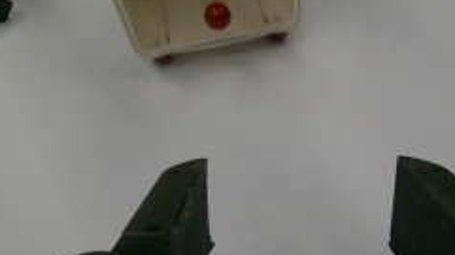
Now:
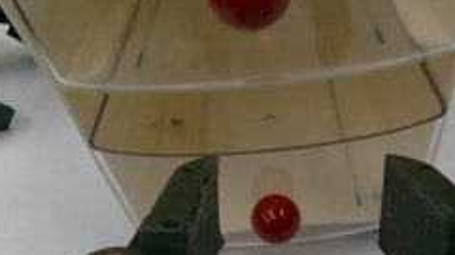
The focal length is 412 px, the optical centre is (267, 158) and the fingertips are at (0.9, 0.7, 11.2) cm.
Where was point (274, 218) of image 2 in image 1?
[217, 14]
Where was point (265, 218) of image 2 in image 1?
[212, 15]
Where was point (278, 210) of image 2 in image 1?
[218, 9]
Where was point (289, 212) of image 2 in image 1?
[225, 10]
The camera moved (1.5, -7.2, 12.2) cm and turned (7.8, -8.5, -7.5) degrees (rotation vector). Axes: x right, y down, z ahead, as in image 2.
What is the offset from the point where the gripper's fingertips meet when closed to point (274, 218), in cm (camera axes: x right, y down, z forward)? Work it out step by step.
Match in image 1: (217, 14)
Lens distortion: small
Without the rotation = (217, 14) rotated by (-7.8, 8.5, 7.5) degrees = (294, 74)
Disparity in y = 74 - 218 = -144 px
Pixels from centre = 74 - 158 = -84 px
Depth = (focal length · move down - pixels from centre · move ahead) / disparity = (412 · (-7.2) - (-84) · 12.2) / (-144) = (-2966.4 - (-1024.8)) / (-144) = -1941.6 / (-144) = 13.5 cm
Right of the camera = (x - centre x) · depth / focal length = (274 - 267) · 13.5 / 412 = 0.2 cm
Down from the camera = (y - centre y) · depth / focal length = (218 - 158) · 13.5 / 412 = 2.0 cm
From the fingertips = (right, down, depth) - fingertips = (0.2, 2.0, 13.5) - (0.9, 0.7, 11.2) = (-0.7, 1.3, 2.3) cm
Would the fingertips close on that exact spot? no
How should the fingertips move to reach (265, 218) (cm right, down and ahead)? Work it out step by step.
Match in image 1: (212, 15)
Lens distortion: small
Without the rotation = (212, 15) rotated by (-7.8, 8.5, 7.5) degrees = (289, 74)
Disparity in y = 74 - 218 = -144 px
Pixels from centre = 74 - 158 = -84 px
Depth = (focal length · move down - pixels from centre · move ahead) / disparity = (412 · (-7.2) - (-84) · 12.2) / (-144) = (-2966.4 - (-1024.8)) / (-144) = -1941.6 / (-144) = 13.5 cm
Right of the camera = (x - centre x) · depth / focal length = (265 - 267) · 13.5 / 412 = -0.1 cm
Down from the camera = (y - centre y) · depth / focal length = (218 - 158) · 13.5 / 412 = 2.0 cm
From the fingertips = (right, down, depth) - fingertips = (-0.1, 2.0, 13.5) - (0.9, 0.7, 11.2) = (-1.0, 1.3, 2.3) cm
Would the fingertips close on that exact spot? no
